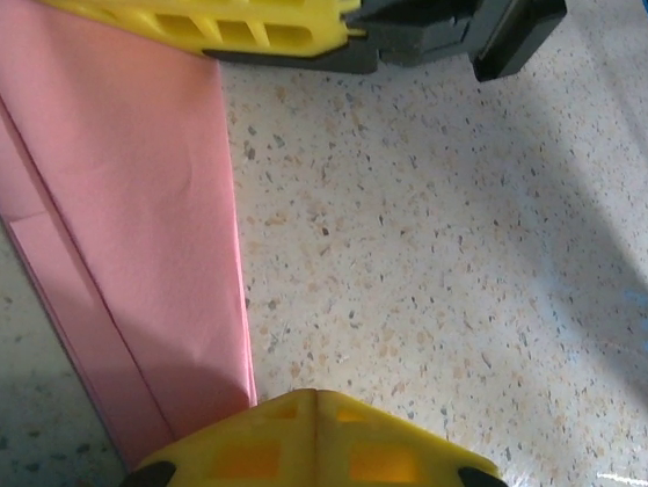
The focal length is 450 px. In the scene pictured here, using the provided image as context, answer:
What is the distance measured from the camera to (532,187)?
0.647 feet

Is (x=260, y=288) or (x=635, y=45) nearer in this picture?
(x=260, y=288)

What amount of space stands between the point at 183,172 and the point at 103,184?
0.054 feet

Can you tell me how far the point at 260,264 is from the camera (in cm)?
10.2

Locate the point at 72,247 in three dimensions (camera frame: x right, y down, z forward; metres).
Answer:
(-0.044, 0.001, 0.077)

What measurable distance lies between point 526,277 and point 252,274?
4.81 inches

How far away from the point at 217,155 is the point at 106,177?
0.99 inches

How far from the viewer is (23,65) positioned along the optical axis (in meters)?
0.08

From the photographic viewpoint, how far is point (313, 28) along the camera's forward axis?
0.258ft

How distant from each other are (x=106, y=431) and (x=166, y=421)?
0.01 meters

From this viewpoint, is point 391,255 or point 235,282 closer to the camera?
point 235,282

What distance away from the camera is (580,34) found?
0.938 feet

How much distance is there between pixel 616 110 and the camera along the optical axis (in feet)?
0.98

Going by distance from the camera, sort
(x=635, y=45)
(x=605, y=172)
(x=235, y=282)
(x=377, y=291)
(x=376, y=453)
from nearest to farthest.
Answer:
(x=376, y=453)
(x=235, y=282)
(x=377, y=291)
(x=605, y=172)
(x=635, y=45)

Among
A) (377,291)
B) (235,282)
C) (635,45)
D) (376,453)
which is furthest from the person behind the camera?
(635,45)

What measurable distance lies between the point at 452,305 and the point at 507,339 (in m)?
0.03

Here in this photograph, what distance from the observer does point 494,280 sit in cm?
16.2

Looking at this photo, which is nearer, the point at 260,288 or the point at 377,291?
the point at 260,288

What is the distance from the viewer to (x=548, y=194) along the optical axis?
20.6cm

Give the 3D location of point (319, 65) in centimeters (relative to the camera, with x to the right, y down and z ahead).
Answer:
(-0.1, -3.7, 9.5)

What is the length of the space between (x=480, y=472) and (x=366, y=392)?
0.173 feet

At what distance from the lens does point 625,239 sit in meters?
0.26

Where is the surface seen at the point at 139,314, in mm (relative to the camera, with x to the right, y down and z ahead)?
(-34, 13, 82)
